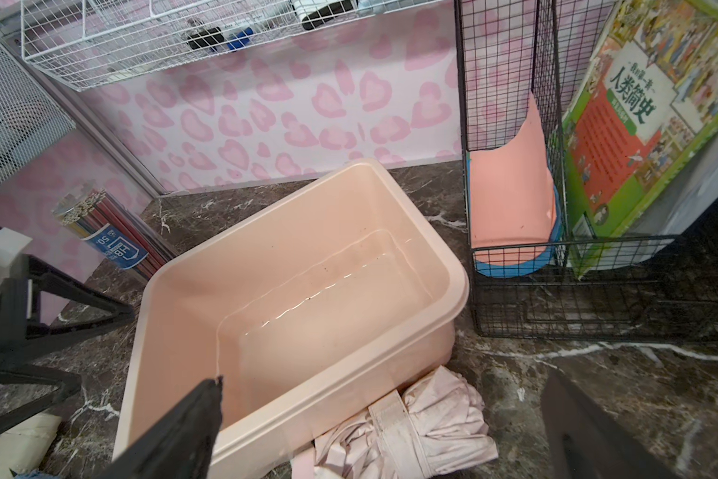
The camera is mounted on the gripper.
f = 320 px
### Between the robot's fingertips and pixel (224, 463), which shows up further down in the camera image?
pixel (224, 463)

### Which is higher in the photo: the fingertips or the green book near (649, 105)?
the green book near (649, 105)

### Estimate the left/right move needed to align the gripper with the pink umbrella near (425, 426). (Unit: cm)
right 4.5 cm

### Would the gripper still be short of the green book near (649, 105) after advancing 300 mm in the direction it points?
no

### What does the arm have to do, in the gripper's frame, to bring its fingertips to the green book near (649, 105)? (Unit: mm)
right 240 mm, up 47 mm and forward 225 mm

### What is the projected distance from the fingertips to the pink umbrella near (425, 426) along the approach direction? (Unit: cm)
10.1 cm

